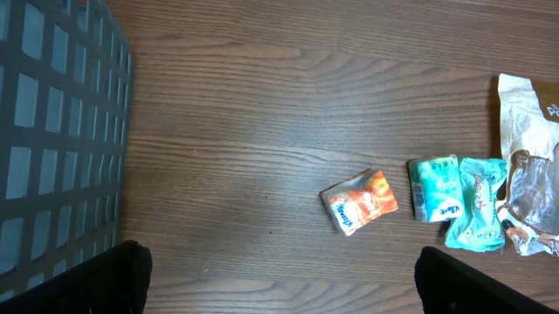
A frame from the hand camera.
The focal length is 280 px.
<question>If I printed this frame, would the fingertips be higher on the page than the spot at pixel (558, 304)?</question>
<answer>yes</answer>
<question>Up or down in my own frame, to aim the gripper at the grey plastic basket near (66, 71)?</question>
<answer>up</answer>
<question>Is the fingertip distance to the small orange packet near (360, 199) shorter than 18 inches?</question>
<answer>yes</answer>
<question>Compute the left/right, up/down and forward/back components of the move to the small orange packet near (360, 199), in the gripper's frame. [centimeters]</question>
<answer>right by 8.9 centimeters, down by 10.9 centimeters, forward by 19.3 centimeters</answer>
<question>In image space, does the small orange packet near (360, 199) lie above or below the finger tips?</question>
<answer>above</answer>
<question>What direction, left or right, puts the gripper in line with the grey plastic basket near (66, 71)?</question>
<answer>left</answer>
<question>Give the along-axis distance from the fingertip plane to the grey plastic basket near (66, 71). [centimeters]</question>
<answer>10.9 centimeters</answer>
